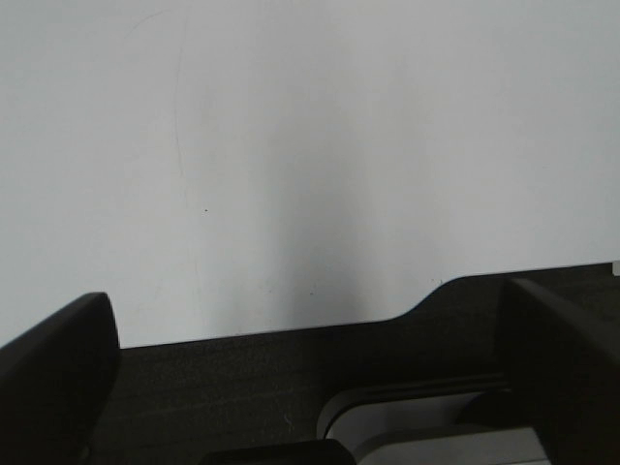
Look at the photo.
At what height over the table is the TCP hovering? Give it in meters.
0.215 meters.
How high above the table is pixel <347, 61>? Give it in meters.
0.000 meters.
